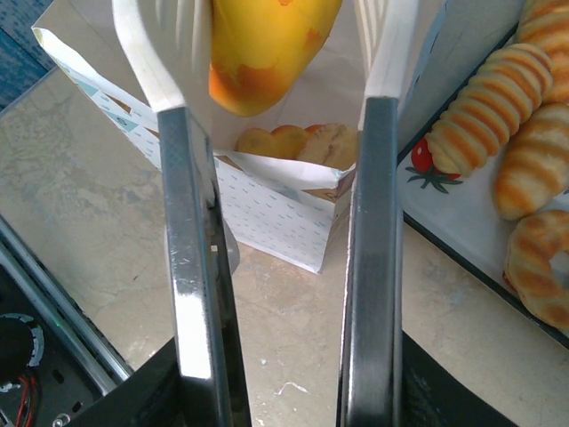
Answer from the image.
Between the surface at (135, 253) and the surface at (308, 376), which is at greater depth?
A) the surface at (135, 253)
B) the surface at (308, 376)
A
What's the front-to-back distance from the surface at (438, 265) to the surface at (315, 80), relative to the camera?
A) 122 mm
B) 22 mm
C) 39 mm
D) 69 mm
D
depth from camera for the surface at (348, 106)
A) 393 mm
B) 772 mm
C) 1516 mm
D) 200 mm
A
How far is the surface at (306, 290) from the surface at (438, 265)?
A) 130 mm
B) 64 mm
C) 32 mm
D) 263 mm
A
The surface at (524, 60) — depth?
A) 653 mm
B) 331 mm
B
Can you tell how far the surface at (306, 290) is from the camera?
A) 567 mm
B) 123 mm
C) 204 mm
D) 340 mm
D
